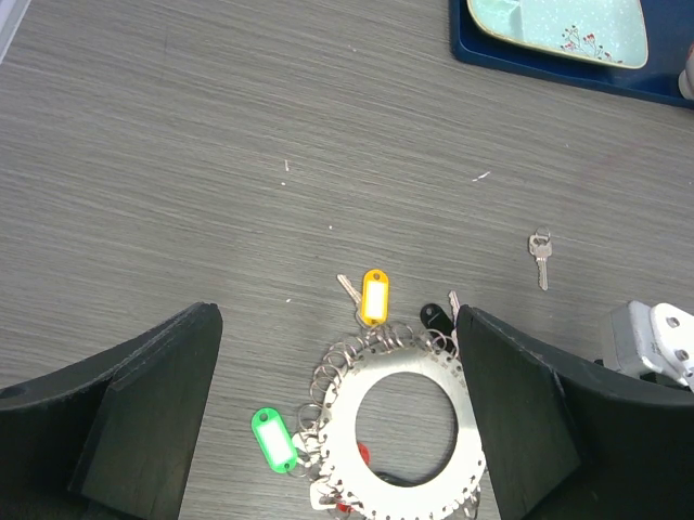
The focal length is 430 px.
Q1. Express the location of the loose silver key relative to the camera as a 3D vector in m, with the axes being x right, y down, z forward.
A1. (0.181, -0.005, 0.399)

